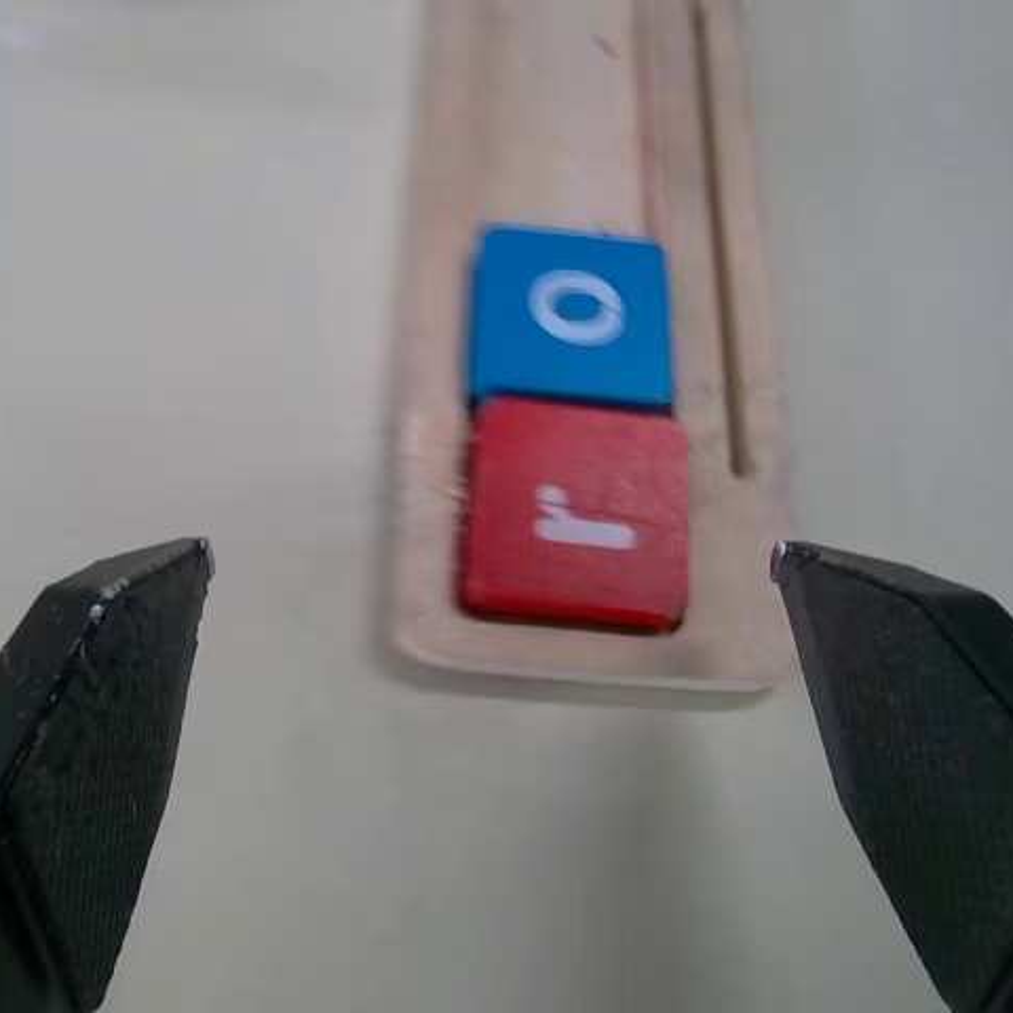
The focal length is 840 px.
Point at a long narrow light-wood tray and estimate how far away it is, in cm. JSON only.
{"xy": [575, 115], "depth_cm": 15.1}
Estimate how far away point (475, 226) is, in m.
0.137
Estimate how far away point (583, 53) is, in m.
0.157
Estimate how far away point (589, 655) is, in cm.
11.3
